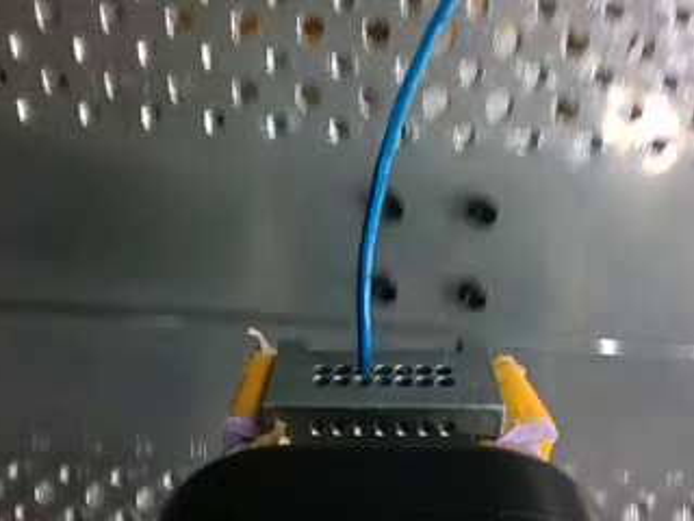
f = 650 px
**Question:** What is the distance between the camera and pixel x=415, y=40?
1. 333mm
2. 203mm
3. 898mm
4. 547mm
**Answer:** 2

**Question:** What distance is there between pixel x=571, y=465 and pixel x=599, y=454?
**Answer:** 11mm

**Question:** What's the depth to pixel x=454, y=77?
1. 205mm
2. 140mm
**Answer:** 1

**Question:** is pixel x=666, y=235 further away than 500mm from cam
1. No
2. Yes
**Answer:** 1

